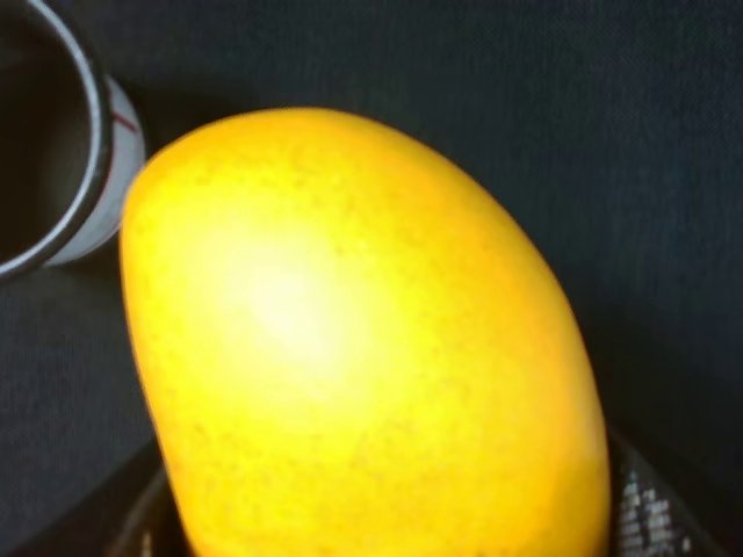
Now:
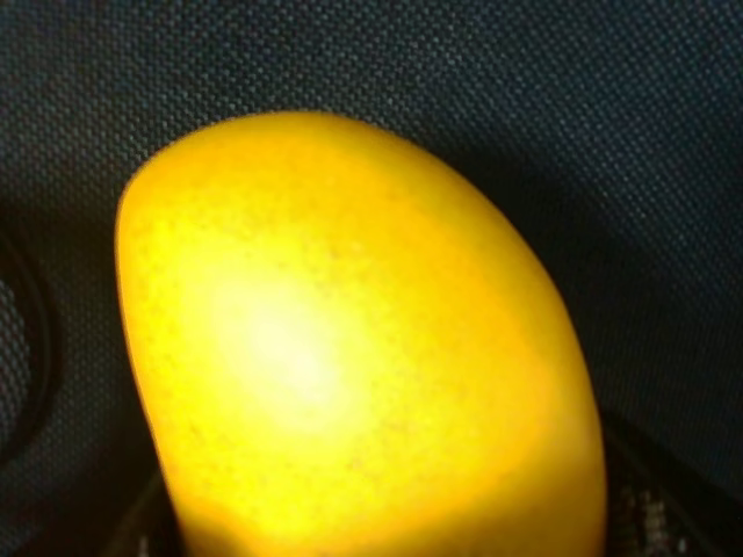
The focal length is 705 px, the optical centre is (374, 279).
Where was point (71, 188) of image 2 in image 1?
[172, 76]
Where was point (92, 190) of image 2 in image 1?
[183, 77]
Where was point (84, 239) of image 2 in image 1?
[178, 103]
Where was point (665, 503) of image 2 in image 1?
on the gripper
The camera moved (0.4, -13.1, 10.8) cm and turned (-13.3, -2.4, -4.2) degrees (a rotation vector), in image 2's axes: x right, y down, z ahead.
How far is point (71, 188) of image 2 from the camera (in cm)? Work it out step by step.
In image 1: (172, 76)
Lens distortion: small
Without the rotation = (172, 76) rotated by (13.3, 2.4, 4.2) degrees = (208, -129)
Shift in y = -129 − 188 = -317 px
Pixels from centre = -129 − 279 = -408 px
Depth = (focal length × move down − pixels from centre × move ahead) ÷ shift = (705 × (-13.1) − (-408) × 10.8) ÷ (-317) = (-9235.5 − (-4406.4)) ÷ (-317) = -4829.1 ÷ (-317) = 15.2 cm
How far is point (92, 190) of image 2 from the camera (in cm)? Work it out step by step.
In image 1: (183, 77)
Lens distortion: small
Without the rotation = (183, 77) rotated by (13.3, 2.4, 4.2) degrees = (219, -127)
Shift in y = -127 − 190 = -317 px
Pixels from centre = -127 − 279 = -406 px
Depth = (focal length × move down − pixels from centre × move ahead) ÷ shift = (705 × (-13.1) − (-406) × 10.8) ÷ (-317) = (-9235.5 − (-4384.8)) ÷ (-317) = -4850.7 ÷ (-317) = 15.3 cm
